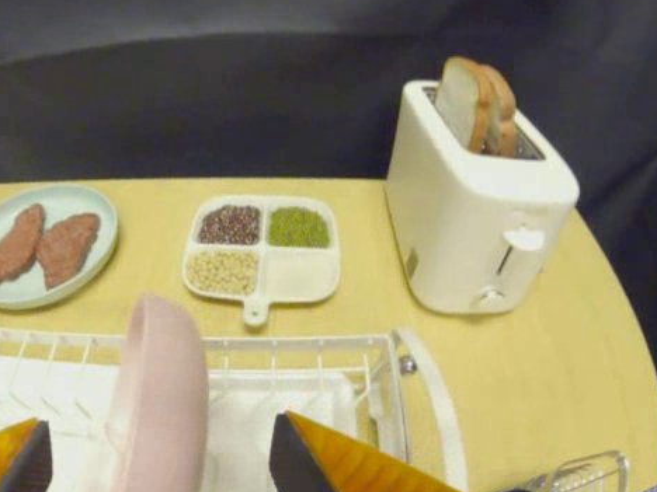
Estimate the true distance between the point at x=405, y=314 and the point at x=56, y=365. My estimate is 322 millimeters.
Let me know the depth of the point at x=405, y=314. I'd estimate 429 millimeters.
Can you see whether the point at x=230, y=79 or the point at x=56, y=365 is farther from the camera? It would be the point at x=230, y=79.
